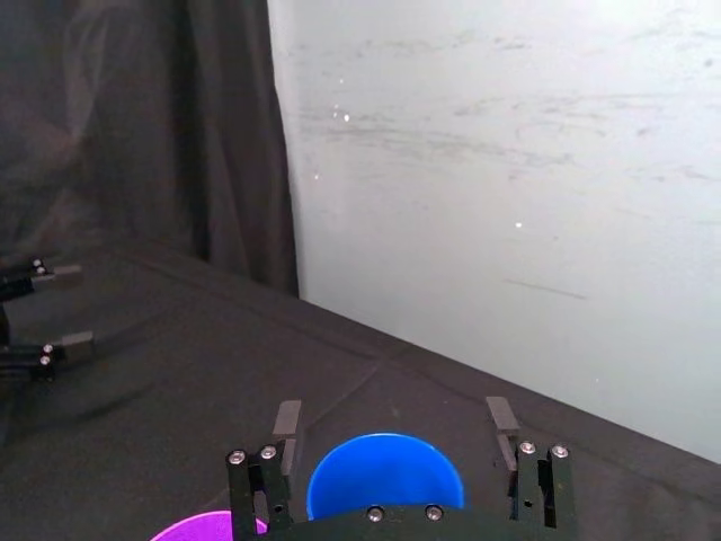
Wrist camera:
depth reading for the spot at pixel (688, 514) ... 268mm
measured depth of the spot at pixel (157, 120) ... 739mm
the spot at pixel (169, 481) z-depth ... 301mm
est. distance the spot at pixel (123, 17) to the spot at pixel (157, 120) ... 152mm
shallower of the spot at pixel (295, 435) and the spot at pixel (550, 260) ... the spot at pixel (295, 435)
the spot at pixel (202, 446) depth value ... 329mm
